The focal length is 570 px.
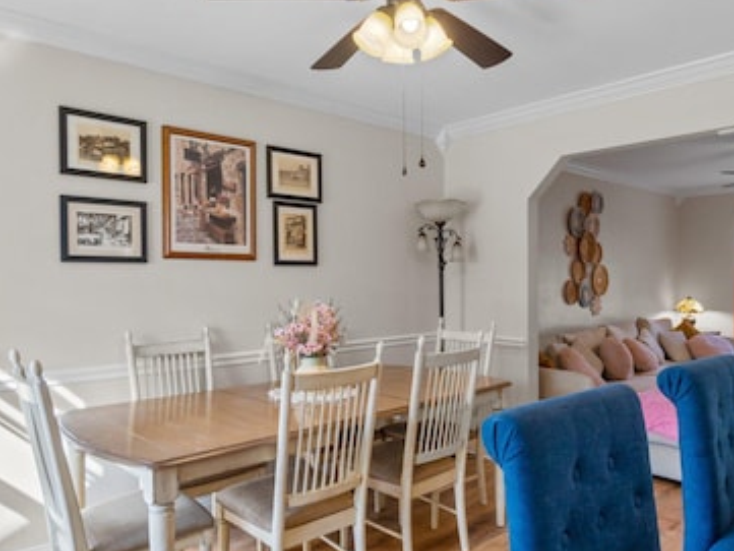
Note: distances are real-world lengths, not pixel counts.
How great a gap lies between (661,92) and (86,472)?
3563 millimetres

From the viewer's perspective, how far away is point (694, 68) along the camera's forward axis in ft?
9.75

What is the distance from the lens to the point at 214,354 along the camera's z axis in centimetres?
318

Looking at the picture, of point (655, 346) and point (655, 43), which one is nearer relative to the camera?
point (655, 43)

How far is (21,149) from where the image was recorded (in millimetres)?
2670

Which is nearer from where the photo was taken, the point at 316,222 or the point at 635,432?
the point at 635,432

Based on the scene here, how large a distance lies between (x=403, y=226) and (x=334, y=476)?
2321 millimetres

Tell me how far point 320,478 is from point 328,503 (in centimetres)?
13

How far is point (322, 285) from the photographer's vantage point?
3.65 m

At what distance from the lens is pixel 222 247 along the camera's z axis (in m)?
3.23

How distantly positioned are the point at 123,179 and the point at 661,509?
3.33 metres

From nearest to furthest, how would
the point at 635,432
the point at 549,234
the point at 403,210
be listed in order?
the point at 635,432 → the point at 403,210 → the point at 549,234

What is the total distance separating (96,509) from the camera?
6.81ft

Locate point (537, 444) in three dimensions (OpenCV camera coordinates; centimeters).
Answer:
(33, 32, 106)

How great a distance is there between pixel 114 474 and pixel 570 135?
10.5 ft

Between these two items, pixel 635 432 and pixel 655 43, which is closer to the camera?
pixel 635 432

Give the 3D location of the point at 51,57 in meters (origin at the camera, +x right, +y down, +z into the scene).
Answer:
(-1.43, -0.99, 2.76)

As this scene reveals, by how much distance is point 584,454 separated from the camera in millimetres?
1150

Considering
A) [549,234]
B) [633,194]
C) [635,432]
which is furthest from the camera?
[633,194]

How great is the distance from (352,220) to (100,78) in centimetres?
163

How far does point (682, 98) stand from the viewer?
3.07 metres

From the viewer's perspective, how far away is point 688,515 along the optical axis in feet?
4.89

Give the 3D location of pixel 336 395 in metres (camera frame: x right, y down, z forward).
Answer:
(-0.10, 0.43, 2.07)
